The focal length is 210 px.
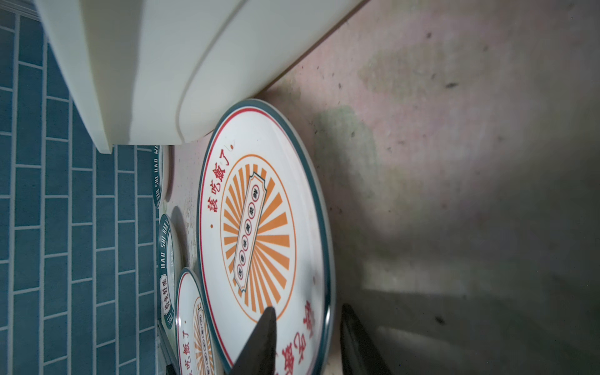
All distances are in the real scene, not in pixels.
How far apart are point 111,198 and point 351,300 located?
0.698 m

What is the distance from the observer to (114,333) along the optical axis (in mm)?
537

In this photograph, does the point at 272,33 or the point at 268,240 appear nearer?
the point at 272,33

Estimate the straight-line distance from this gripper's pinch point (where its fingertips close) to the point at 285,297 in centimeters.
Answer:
2.9

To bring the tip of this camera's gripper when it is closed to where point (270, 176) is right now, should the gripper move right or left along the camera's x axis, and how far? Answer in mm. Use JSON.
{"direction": "left", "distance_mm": 20}

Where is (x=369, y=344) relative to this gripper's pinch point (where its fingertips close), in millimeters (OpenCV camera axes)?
(23, -4, -24)

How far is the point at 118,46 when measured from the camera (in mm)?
73

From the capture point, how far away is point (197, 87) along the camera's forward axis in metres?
0.116

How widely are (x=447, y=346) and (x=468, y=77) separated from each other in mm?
77

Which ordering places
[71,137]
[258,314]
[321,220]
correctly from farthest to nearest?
[71,137], [258,314], [321,220]

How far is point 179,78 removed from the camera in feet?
0.335

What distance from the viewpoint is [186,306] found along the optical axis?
29.4 cm

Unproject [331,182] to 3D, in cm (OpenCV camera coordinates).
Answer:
(1.3, -0.6, 10.4)

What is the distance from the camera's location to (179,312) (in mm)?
305

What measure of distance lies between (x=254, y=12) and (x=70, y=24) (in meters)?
0.052

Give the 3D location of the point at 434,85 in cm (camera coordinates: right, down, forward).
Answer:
(4.2, -3.4, 6.9)

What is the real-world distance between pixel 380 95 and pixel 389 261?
0.060 metres

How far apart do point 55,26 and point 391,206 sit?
0.116 metres

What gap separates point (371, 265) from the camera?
86 millimetres

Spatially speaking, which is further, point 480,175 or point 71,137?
point 71,137

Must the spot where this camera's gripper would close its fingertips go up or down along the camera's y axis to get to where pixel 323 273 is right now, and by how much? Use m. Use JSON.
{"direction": "up", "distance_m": 0.023}

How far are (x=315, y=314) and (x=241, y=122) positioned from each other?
119 mm

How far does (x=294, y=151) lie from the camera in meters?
0.090

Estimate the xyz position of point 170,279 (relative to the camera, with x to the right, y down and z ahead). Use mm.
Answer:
(-260, 152, 408)

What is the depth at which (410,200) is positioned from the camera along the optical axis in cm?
7.5

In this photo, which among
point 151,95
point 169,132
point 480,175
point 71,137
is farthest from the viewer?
point 71,137
